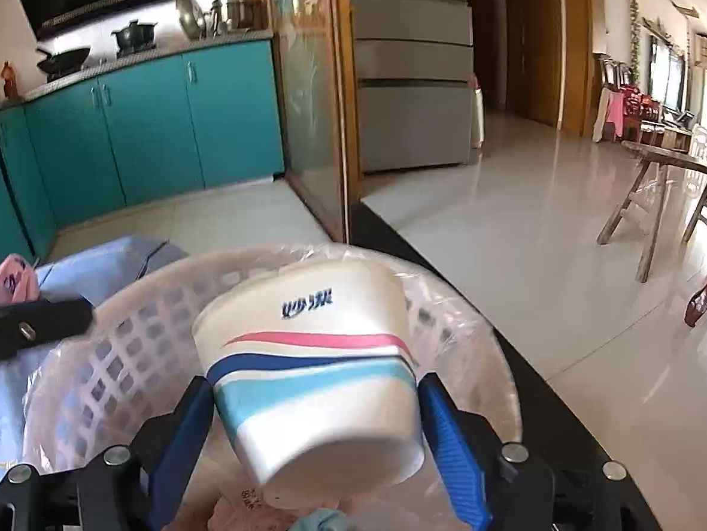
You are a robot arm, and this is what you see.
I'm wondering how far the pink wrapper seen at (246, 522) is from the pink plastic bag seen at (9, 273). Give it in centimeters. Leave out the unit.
36.4

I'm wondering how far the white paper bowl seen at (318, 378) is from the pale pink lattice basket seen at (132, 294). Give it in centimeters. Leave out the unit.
20.5

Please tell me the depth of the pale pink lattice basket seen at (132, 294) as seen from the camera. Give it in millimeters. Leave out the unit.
255

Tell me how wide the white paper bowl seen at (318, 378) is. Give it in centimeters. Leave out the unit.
6.4

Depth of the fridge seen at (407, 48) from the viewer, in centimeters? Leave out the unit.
150.2

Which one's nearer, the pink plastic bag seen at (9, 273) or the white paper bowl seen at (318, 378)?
white paper bowl

